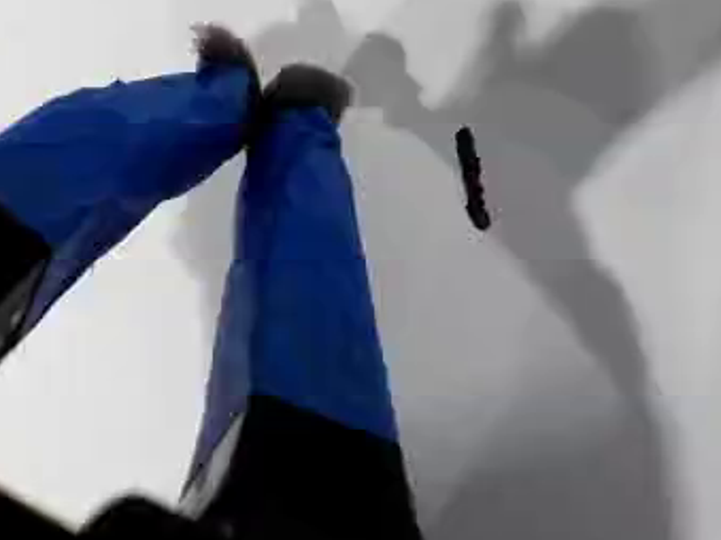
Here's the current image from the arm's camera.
| point (505, 479) camera range | 194 mm. |
| point (107, 54) camera range | 200 mm. |
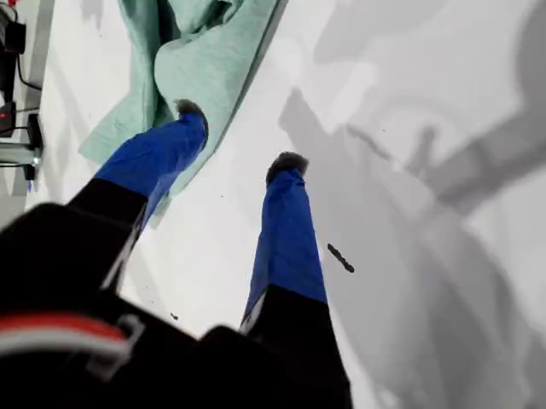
| point (328, 118) camera range | 196 mm. |
| point (242, 232) camera range | 247 mm. |
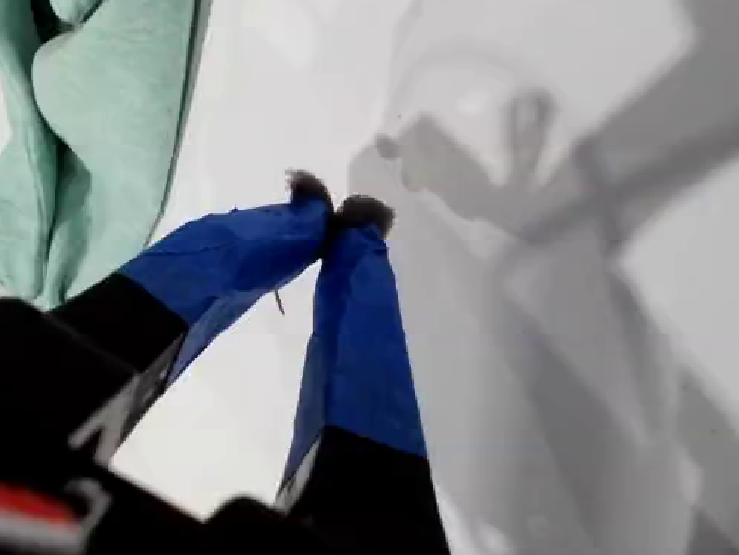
| point (269, 191) camera range | 225 mm. |
| point (144, 52) camera range | 230 mm. |
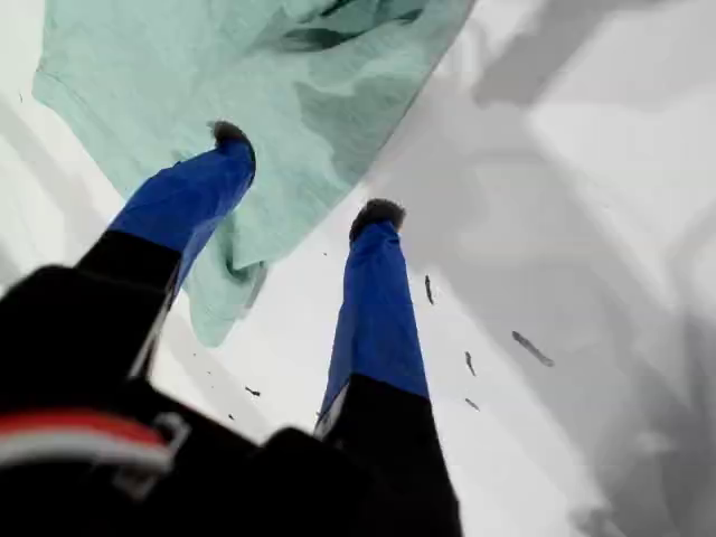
| point (611, 239) camera range | 185 mm. |
| point (312, 388) camera range | 300 mm. |
